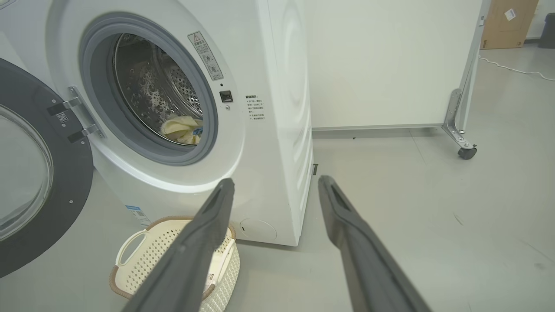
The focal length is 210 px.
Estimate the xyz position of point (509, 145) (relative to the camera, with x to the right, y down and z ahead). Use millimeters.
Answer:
(951, -35, 829)

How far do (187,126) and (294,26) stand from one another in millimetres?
404

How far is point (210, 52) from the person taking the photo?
0.358m

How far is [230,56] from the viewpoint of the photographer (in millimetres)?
341

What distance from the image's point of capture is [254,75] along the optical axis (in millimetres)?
346

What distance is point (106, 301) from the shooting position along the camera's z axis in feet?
1.886

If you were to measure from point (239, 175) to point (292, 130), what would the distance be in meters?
0.163

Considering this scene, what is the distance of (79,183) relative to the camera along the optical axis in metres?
0.508

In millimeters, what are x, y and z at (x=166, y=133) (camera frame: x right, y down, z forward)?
(-327, -61, 641)

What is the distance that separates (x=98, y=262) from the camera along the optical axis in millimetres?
694

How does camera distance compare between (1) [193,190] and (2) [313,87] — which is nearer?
(1) [193,190]

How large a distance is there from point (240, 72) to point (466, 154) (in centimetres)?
91.9

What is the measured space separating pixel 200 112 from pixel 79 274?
65.7 cm

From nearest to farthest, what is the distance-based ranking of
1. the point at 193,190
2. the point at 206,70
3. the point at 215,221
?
1. the point at 215,221
2. the point at 206,70
3. the point at 193,190

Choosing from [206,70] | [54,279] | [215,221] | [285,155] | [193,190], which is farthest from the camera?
[54,279]

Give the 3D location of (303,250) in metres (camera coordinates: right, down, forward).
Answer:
(0.079, 0.277, 0.612)

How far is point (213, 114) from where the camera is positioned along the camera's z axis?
0.427 meters

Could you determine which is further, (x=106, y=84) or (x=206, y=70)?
(x=106, y=84)

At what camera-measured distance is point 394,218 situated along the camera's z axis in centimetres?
65.4

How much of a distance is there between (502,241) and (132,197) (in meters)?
1.055

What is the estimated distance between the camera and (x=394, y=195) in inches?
28.64

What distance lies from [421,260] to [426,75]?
70.3cm
